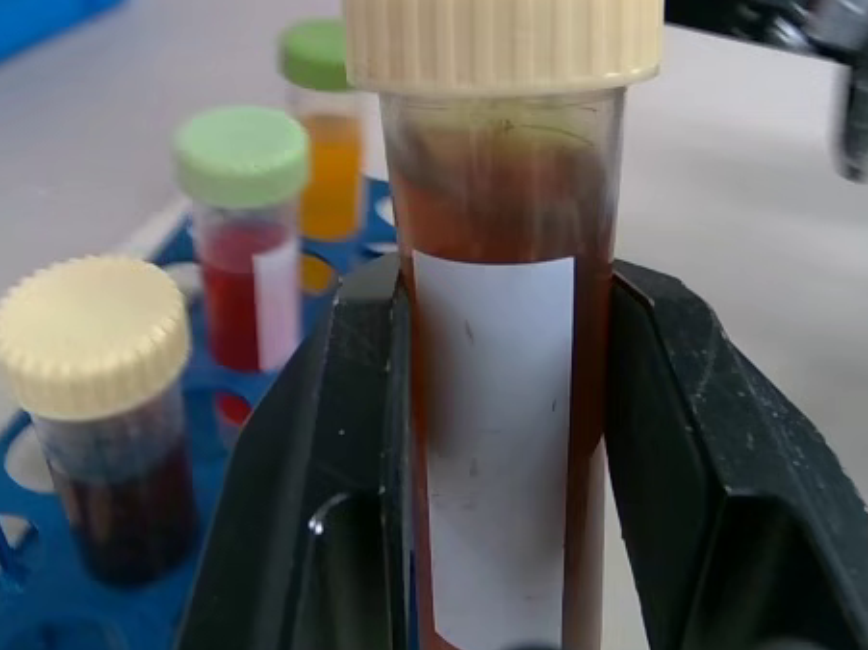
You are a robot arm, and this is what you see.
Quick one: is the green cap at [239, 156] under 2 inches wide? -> yes
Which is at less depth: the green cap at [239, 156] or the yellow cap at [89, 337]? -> The yellow cap, by the look of it.
